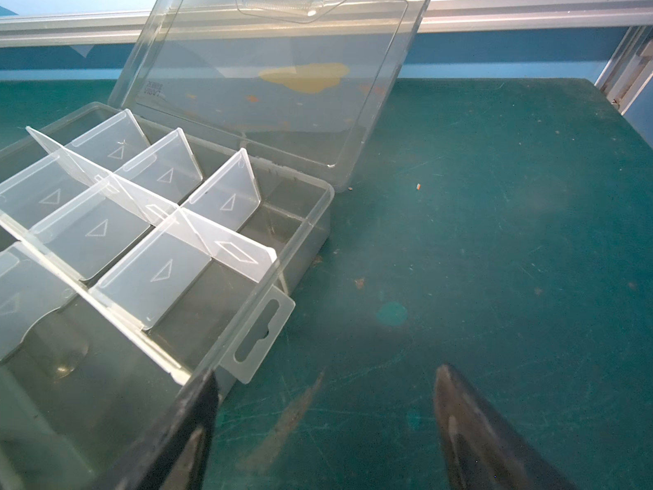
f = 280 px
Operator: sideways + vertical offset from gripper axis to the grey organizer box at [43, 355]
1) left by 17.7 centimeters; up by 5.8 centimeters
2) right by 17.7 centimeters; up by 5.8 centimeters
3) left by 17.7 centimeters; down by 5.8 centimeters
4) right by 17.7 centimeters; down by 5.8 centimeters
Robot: 3)
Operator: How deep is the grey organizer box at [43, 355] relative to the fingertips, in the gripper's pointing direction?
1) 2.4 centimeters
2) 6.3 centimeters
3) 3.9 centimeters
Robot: 2)
